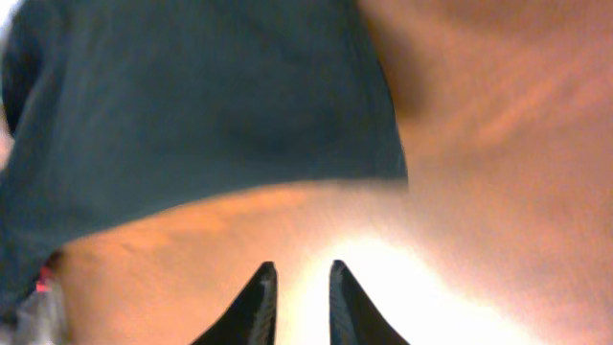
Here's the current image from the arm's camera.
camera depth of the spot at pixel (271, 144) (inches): 12.3
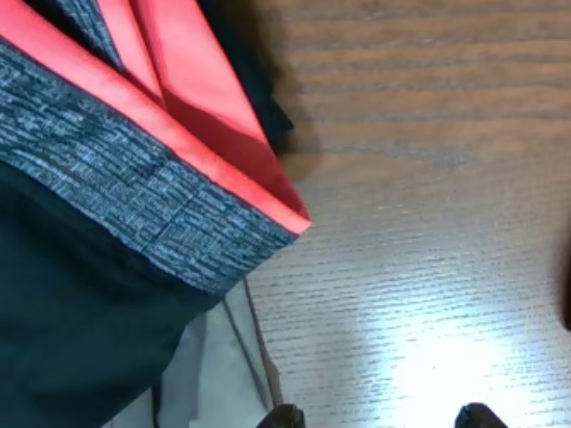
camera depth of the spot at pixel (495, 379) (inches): 11.2
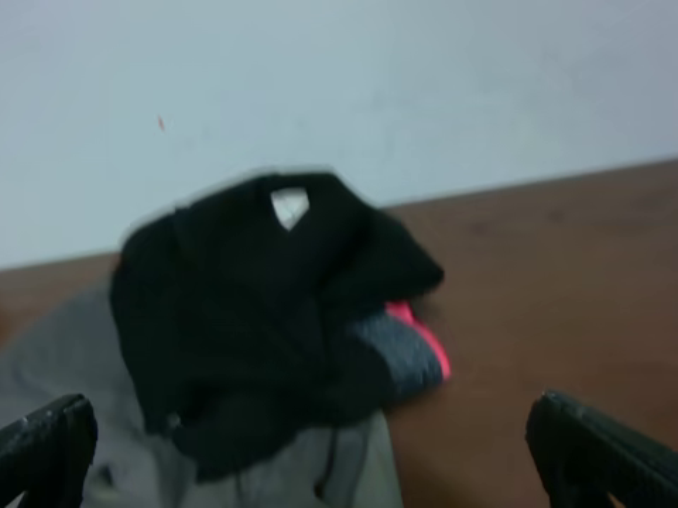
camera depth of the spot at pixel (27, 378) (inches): 11.7
